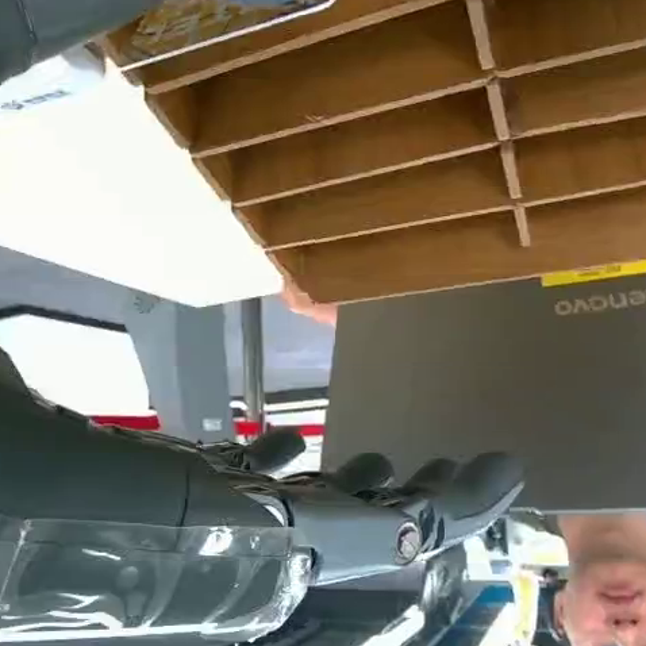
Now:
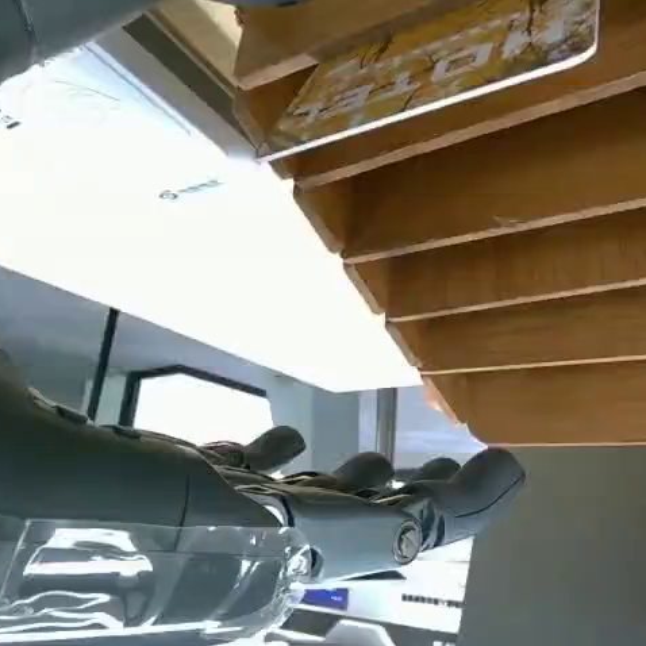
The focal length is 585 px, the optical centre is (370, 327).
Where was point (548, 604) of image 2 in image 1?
[386, 440]
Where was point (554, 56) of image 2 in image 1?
[311, 3]
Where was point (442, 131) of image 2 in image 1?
[256, 48]
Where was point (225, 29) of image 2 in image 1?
out of view
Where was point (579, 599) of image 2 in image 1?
[409, 432]
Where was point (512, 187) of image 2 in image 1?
[316, 92]
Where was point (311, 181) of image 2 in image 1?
[159, 88]
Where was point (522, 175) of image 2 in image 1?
[322, 82]
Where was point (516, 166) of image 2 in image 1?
[318, 76]
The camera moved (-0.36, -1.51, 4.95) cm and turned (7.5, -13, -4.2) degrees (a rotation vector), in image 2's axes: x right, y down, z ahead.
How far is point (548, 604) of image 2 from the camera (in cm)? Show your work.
Match in image 1: (386, 440)
Lens distortion: small
Corrected for the turn = (386, 440) rotated by (-7.5, 13, 4.2) degrees = (513, 533)
Disparity in y = 533 - 604 = -71 px
Pixels from centre = 533 - 327 = 206 px
Depth = (focal length * move down - pixels from centre * move ahead) / disparity = (585 * (-1.51) - 206 * 4.95) / (-71) = (-883.35 - 1019.7) / (-71) = -1903.05 / (-71) = 26.8 cm
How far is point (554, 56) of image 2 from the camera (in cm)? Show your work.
Match in image 1: (311, 3)
Lens distortion: small
Corrected for the turn = (311, 3) rotated by (-7.5, 13, 4.2) degrees = (464, 97)
Disparity in x = 464 - 554 = -90 px
Pixels from centre = 464 - 370 = 94 px
Depth = (focal length * move right - pixels from centre * move ahead) / disparity = (585 * (-0.36) - 94 * 4.95) / (-90) = (-210.6 - 465.3) / (-90) = -675.9 / (-90) = 7.5 cm
